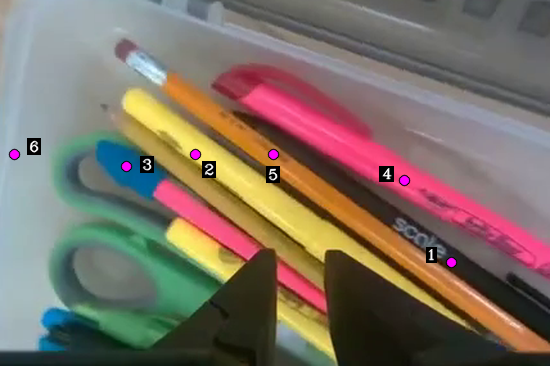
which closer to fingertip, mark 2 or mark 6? mark 2
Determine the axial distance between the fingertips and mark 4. approximately 28 mm
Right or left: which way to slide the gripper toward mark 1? right
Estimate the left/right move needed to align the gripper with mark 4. right by 35 mm
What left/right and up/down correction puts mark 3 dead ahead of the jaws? left by 60 mm / up by 11 mm
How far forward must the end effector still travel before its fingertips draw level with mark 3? approximately 53 mm
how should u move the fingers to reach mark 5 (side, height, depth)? left by 6 mm / up by 19 mm / forward by 39 mm
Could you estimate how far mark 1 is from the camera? approximately 133 mm
